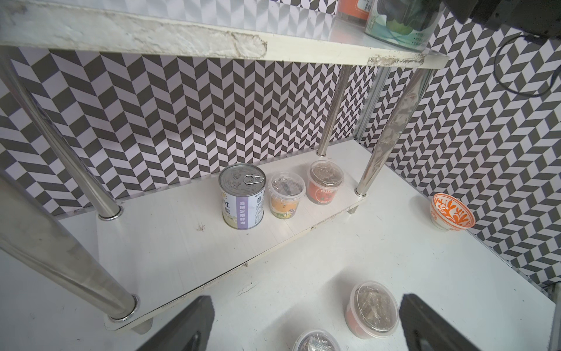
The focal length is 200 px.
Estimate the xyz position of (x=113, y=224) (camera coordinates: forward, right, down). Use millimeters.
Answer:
(307, -289, 54)

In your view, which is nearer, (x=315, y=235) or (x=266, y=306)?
(x=266, y=306)

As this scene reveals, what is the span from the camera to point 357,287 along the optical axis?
1.099 ft

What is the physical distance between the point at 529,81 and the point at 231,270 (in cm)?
76.2

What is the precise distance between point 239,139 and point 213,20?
1.329 ft

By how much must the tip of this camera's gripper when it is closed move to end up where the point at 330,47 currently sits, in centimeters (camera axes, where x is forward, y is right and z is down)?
(7.4, 2.8, -16.4)

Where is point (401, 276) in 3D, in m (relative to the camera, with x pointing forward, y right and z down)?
(0.432, 0.226, 0.181)

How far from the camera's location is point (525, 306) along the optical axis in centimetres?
44.5

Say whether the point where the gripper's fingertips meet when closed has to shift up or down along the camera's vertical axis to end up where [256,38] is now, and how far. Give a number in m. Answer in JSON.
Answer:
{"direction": "up", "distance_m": 0.143}

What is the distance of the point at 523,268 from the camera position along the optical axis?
556 millimetres

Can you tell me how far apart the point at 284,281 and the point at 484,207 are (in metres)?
0.636

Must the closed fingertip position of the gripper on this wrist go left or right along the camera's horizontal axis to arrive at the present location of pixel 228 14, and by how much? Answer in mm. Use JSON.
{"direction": "left", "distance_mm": 51}

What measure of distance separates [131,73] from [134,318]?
0.338 meters

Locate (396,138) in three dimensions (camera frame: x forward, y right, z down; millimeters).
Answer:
(384, 193, -91)

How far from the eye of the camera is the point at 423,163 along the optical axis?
2.271 ft

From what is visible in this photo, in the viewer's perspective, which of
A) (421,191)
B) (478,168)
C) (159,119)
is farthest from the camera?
(421,191)

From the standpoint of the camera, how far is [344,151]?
72.7cm

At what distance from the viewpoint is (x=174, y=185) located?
18.73 inches

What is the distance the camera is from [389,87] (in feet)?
2.356

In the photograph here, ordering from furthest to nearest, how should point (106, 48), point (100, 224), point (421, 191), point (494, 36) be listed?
point (421, 191), point (494, 36), point (100, 224), point (106, 48)

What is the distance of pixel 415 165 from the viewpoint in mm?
716

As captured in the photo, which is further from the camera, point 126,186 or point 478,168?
point 478,168

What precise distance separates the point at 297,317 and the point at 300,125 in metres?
0.485

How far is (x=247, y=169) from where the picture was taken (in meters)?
0.340

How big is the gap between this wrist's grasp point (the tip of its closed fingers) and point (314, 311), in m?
0.298

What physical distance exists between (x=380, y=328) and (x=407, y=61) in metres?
0.350

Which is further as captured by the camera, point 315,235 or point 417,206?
point 417,206
